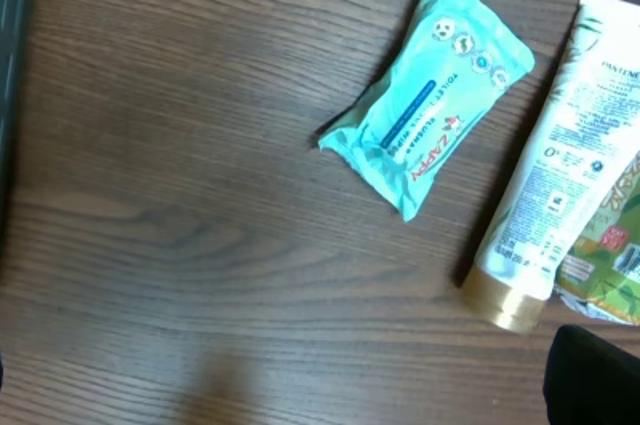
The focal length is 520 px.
Prompt: How far would my fingertips travel in a straight line to get to the white tube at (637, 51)? A rough figure will do.
Response: 33 cm

Prompt: sideways move needed to align with the green tea packet at (608, 270)? A rough figure will do.
Response: 20 cm right

Prompt: How far forward of the tool tip is the teal wipes pack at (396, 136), along the tool axis? A rough figure will do.
Response: 22 cm

Prompt: Estimate how far from the lens the green tea packet at (608, 270) is. A rough figure will do.
Response: 30 cm

Prompt: From the jaws, how far left or right is the teal wipes pack? A rough figure will do.
Response: 8 cm right

